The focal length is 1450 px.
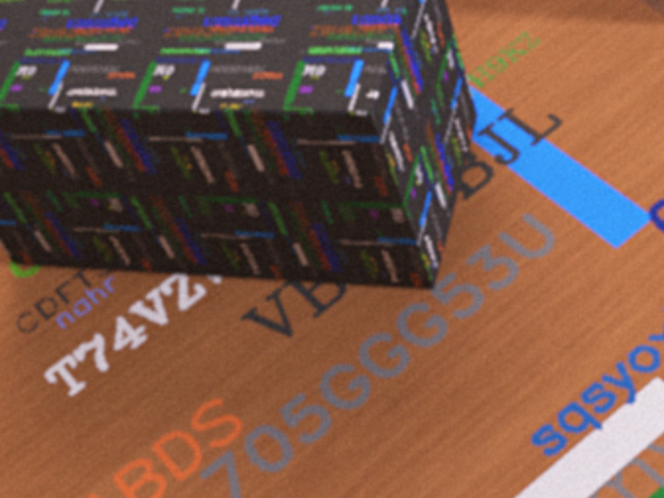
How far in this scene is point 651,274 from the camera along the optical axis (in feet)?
1.532

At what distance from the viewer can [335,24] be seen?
0.444 meters

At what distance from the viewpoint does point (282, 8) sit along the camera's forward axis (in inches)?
17.92

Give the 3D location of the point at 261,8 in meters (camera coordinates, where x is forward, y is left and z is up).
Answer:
(0.458, 0.022, 0.076)

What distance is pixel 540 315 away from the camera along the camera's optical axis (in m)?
0.468

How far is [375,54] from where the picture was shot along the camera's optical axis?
0.432 metres

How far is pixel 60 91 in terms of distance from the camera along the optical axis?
0.459 metres

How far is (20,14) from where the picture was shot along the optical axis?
489 mm

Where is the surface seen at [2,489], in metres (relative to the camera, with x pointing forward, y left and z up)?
(0.483, 0.109, -0.080)

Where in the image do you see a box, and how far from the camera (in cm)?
(207, 107), 43.7 cm

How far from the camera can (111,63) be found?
461 millimetres
